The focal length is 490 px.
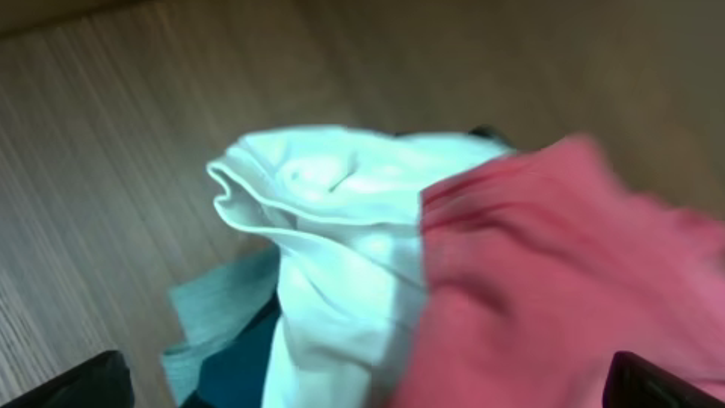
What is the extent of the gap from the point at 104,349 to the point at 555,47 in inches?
15.19

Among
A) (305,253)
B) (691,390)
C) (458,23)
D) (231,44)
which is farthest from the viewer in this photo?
(458,23)

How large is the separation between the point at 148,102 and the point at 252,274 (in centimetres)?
12.2

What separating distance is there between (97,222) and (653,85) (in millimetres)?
440

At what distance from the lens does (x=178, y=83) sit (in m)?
0.305

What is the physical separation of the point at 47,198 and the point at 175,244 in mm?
72

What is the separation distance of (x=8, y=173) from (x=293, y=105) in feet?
0.543

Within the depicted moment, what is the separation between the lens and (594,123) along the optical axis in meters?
0.394

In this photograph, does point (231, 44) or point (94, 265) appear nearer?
point (94, 265)

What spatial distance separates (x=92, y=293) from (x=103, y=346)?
0.096 ft

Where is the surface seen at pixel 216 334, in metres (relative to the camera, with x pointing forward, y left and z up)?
(0.277, 0.082, -0.074)

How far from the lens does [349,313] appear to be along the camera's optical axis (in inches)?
6.87

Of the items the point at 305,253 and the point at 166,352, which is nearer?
the point at 305,253

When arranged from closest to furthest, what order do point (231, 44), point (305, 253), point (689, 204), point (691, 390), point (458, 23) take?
point (691, 390)
point (305, 253)
point (231, 44)
point (458, 23)
point (689, 204)

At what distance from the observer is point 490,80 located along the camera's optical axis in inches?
14.75

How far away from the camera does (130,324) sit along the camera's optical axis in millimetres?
272

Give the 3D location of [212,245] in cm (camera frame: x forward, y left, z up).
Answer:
(29.3, 8.9, -2.5)

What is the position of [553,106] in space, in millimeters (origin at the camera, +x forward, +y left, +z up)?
(386, -152, 77)

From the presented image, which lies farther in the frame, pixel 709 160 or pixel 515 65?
pixel 709 160

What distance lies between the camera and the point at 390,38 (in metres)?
0.357

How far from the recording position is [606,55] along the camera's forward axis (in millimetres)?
411

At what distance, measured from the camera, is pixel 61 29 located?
29.0cm

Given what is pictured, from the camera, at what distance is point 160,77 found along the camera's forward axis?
302 mm
